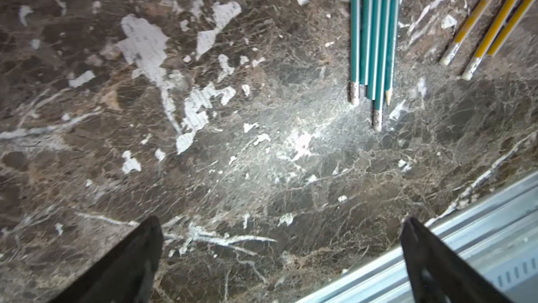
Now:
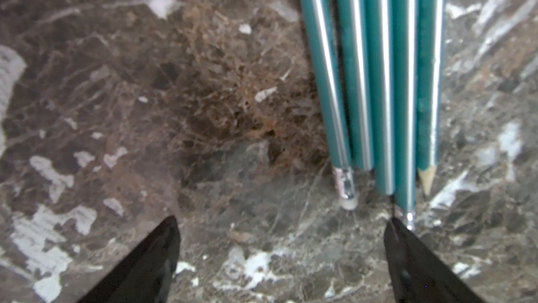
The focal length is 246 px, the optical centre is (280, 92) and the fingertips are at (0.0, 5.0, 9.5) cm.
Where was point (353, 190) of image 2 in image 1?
[357, 94]
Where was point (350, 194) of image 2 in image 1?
[357, 97]
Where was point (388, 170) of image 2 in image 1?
[374, 86]
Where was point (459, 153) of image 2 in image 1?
[402, 89]
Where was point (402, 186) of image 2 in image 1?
[378, 97]
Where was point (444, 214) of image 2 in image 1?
[395, 124]
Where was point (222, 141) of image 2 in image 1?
[306, 62]
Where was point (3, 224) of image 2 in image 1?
[185, 91]
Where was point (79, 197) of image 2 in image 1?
[231, 81]
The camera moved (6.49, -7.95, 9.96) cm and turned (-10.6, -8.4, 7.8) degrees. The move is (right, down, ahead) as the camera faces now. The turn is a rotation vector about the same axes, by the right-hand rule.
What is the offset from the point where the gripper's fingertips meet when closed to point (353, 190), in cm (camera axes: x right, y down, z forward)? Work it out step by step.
In image 1: (357, 94)
Lens distortion: small
Without the rotation = (357, 94) rotated by (10.6, 8.4, -7.8) degrees = (397, 33)
Disparity in y = 33 - 190 = -157 px
Pixels from centre = 33 - 92 = -59 px
Depth = (focal length * move down - pixels from centre * move ahead) / disparity = (246 * (-7.95) - (-59) * 9.96) / (-157) = (-1955.7 - (-587.64)) / (-157) = -1368.06 / (-157) = 8.7 cm
Right of the camera ≈ 2.6 cm
Down from the camera ≈ 3.3 cm
From the fingertips = (right, down, depth) - fingertips = (2.6, 3.3, 8.7) - (0.0, 5.0, 9.5) = (2.6, -1.7, -0.8) cm
Would closing now pinch that exact spot? no
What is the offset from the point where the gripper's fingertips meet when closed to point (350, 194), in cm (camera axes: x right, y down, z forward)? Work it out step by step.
In image 1: (357, 97)
Lens distortion: small
Without the rotation = (357, 97) rotated by (10.6, 8.4, -7.8) degrees = (397, 36)
Disparity in y = 36 - 194 = -158 px
Pixels from centre = 36 - 92 = -56 px
Depth = (focal length * move down - pixels from centre * move ahead) / disparity = (246 * (-7.95) - (-56) * 9.96) / (-158) = (-1955.7 - (-557.76)) / (-158) = -1397.94 / (-158) = 8.8 cm
Right of the camera ≈ 2.5 cm
Down from the camera ≈ 3.5 cm
From the fingertips = (right, down, depth) - fingertips = (2.5, 3.5, 8.8) - (0.0, 5.0, 9.5) = (2.5, -1.5, -0.7) cm
Would closing now pinch that exact spot? maybe
